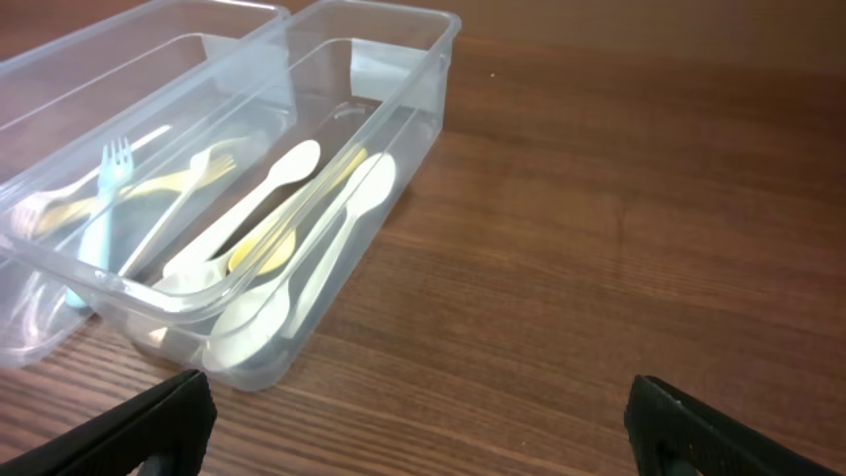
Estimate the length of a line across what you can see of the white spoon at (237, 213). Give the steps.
Physical size ≈ 16.0 cm
Edge pixels: (165, 275), (319, 145)
Size in the image = √((319 − 165)² + (275 − 145)²) = 202 px
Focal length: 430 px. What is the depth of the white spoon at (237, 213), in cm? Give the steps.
Distance from the camera = focal length × physical size ÷ size in the image = 430 × 16.0 ÷ 202 = 34.1 cm
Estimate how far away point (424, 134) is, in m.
0.357
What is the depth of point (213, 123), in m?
0.319
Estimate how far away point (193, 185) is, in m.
0.320
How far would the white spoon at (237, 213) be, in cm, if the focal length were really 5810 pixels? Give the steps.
Distance from the camera = focal length × physical size ÷ size in the image = 5810 × 16.0 ÷ 202 = 460.2 cm
